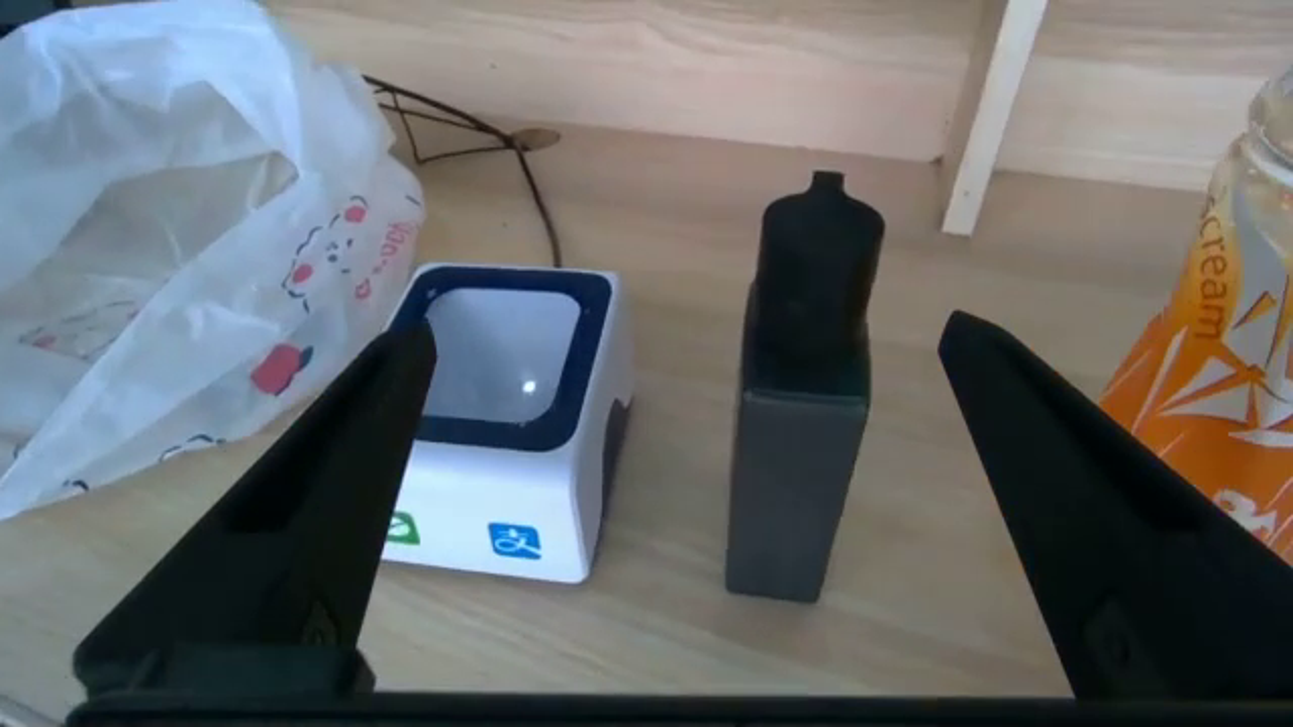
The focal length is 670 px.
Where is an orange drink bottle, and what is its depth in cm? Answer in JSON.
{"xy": [1235, 384], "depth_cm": 16.2}
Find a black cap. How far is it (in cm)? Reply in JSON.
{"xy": [819, 273], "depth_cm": 16.9}
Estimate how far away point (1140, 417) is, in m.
0.19
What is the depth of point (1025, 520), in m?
0.10
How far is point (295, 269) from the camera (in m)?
0.32
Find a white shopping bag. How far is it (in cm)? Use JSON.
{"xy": [164, 241], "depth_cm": 45.4}
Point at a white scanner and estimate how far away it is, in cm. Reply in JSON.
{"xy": [506, 437], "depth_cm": 23.1}
